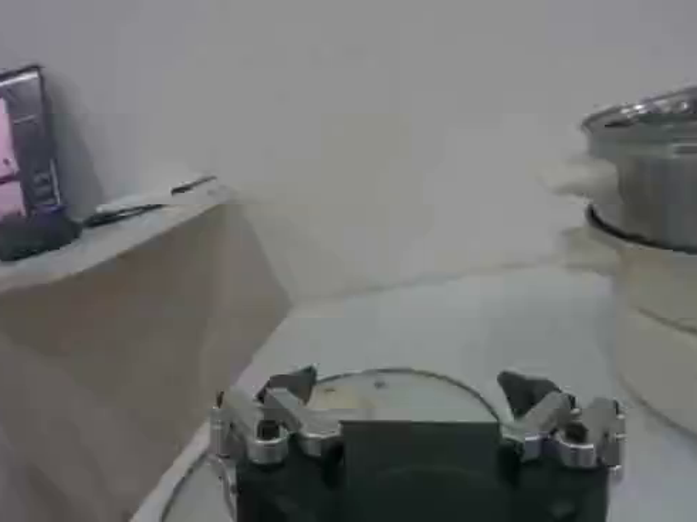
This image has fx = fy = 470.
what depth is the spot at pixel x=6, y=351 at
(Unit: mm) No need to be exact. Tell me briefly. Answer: About 996 millimeters from the camera.
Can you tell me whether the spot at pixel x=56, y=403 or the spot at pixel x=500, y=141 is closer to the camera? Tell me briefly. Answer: The spot at pixel x=500, y=141.
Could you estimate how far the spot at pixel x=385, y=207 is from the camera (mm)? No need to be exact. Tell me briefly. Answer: The spot at pixel x=385, y=207 sits about 728 millimeters away.
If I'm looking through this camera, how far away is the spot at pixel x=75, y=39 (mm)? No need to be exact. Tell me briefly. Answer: Approximately 743 millimeters.
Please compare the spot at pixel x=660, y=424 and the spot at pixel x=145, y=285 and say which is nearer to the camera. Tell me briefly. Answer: the spot at pixel x=660, y=424
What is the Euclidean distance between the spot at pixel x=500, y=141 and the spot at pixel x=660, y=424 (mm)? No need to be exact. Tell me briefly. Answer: approx 439 millimeters
